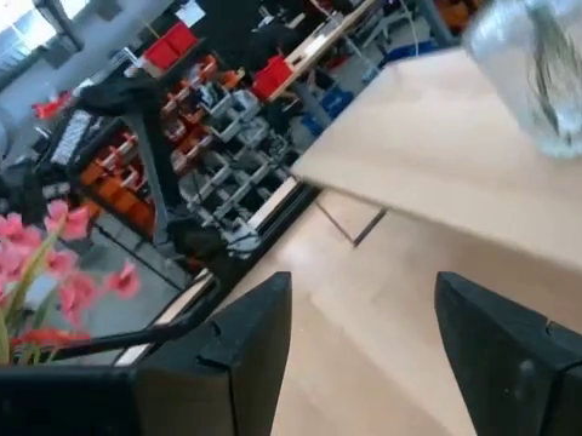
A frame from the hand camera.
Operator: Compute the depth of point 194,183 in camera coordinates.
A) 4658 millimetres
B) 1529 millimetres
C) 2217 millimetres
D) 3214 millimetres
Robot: C) 2217 millimetres
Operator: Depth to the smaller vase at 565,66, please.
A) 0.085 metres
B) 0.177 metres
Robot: B) 0.177 metres
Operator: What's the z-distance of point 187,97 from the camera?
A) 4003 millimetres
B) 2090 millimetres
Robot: B) 2090 millimetres
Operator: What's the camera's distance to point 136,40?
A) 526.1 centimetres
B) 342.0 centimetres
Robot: B) 342.0 centimetres
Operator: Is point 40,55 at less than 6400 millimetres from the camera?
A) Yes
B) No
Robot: A) Yes
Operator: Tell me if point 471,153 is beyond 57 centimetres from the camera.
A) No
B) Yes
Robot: A) No
